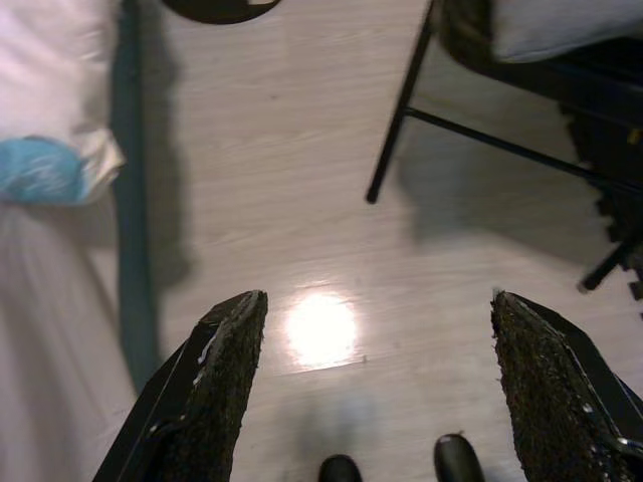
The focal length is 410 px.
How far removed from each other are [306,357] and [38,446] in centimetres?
46.5

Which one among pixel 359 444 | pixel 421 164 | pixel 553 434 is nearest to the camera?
pixel 553 434

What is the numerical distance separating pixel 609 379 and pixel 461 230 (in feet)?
2.566

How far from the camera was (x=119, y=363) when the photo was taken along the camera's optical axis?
1.291 ft

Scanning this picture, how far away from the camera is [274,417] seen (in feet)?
2.288

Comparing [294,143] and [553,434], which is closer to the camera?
[553,434]

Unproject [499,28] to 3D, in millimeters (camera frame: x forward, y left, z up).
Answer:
(352, -148, 183)

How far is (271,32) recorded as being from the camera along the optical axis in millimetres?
871

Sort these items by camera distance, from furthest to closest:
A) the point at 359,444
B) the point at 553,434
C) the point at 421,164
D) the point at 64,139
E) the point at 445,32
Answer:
the point at 421,164, the point at 359,444, the point at 445,32, the point at 64,139, the point at 553,434

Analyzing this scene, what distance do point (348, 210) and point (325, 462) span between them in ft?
1.480

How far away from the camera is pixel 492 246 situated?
2.686ft

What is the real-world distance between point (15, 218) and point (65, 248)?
0.051 m

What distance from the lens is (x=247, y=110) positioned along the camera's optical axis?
0.831 metres

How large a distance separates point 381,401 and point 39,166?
1.959 feet

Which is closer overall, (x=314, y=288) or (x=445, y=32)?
(x=445, y=32)

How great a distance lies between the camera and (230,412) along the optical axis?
0.280 ft

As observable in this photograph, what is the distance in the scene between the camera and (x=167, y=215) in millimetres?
816

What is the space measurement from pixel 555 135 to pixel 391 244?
448 mm

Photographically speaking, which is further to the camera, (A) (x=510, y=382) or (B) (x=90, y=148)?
(B) (x=90, y=148)

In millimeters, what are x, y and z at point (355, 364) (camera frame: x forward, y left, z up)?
(723, -50, -214)

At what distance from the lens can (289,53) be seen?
2.803 ft

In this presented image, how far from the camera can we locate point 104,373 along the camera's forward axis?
1.232 ft

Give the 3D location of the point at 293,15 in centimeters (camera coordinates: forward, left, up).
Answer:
(88.3, 7.1, 48.8)
